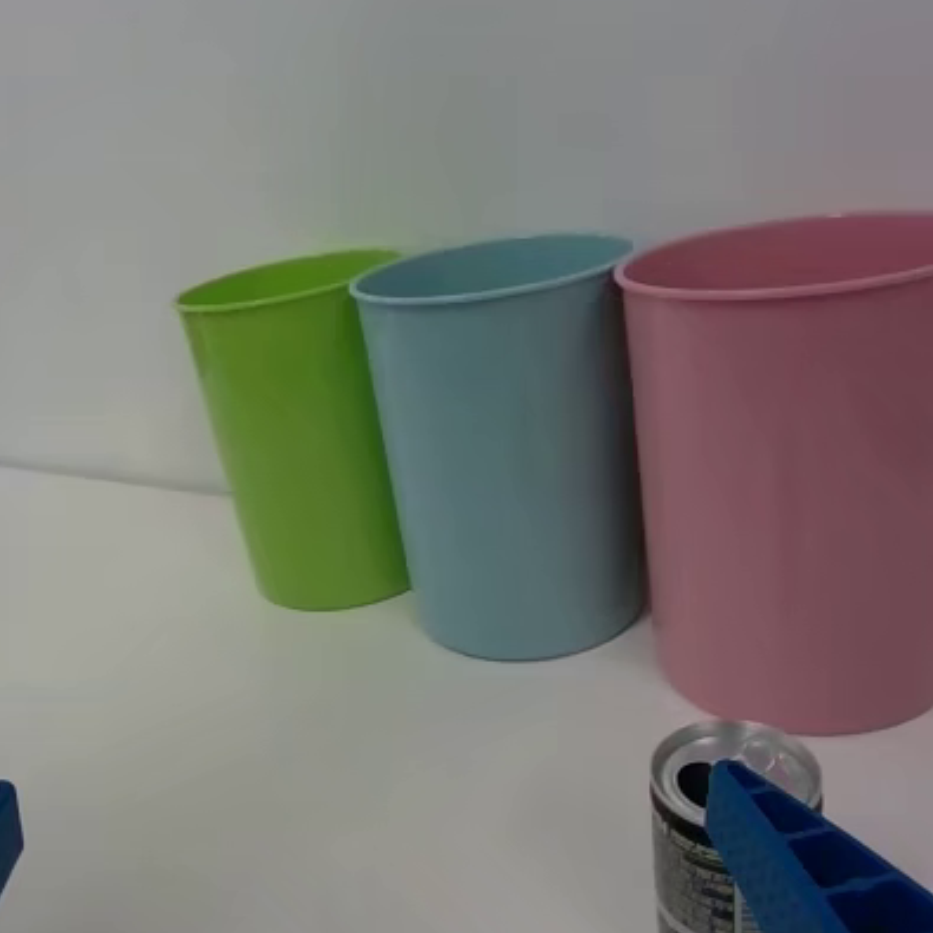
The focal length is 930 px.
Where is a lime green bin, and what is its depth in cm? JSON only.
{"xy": [284, 374], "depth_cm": 57.6}
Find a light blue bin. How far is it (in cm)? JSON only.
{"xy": [504, 405], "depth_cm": 48.1}
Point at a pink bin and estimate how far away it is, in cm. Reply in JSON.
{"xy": [787, 421], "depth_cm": 38.7}
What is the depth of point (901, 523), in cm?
39.8
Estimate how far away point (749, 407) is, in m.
0.393
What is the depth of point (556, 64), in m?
0.540
